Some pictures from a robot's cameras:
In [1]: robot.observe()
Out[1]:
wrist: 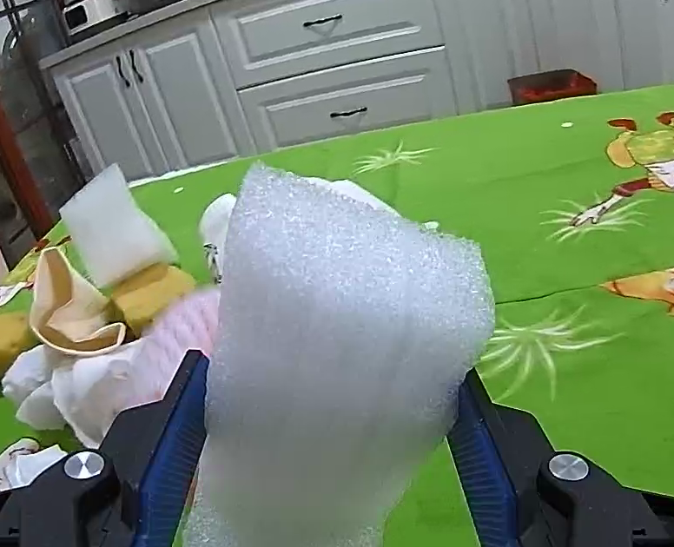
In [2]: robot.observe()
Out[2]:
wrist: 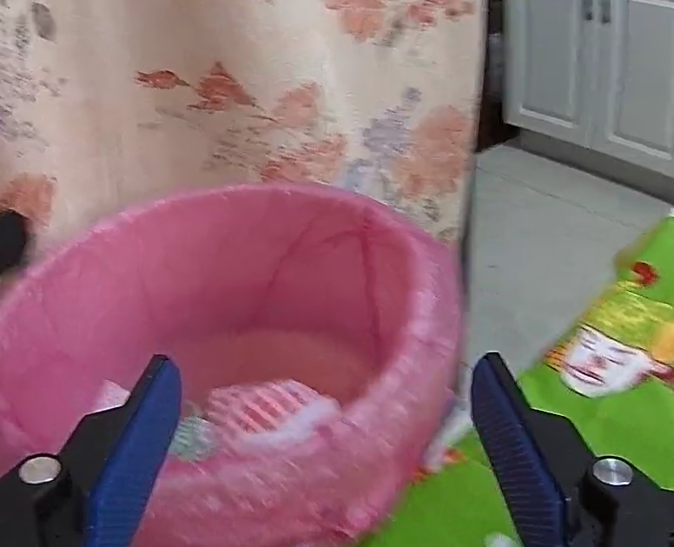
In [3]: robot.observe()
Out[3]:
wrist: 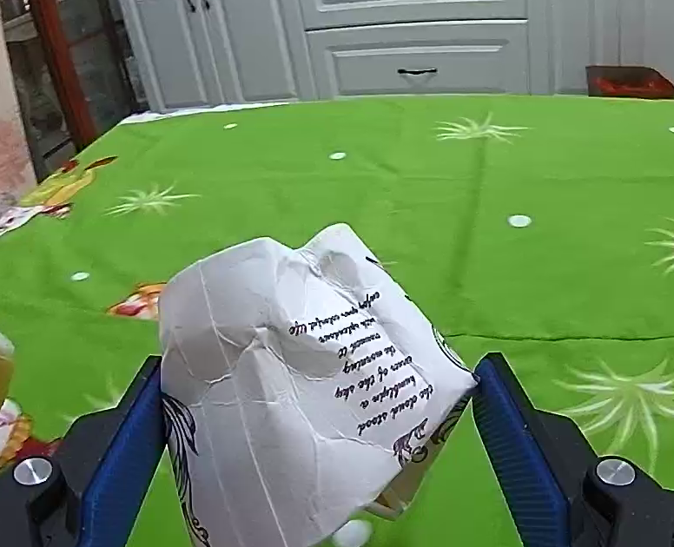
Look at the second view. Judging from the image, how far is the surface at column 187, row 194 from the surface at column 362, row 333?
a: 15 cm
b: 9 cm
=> a
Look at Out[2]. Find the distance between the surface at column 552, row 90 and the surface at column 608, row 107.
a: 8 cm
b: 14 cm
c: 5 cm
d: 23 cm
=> d
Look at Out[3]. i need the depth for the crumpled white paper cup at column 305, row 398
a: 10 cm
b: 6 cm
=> a
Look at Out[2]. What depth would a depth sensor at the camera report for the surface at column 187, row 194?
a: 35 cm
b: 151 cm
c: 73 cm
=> a
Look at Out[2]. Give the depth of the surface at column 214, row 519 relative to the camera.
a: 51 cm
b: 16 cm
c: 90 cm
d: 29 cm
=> b
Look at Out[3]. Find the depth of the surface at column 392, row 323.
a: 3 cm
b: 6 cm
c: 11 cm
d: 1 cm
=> c
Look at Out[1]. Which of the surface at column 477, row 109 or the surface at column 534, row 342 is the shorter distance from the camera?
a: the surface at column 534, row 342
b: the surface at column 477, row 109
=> a
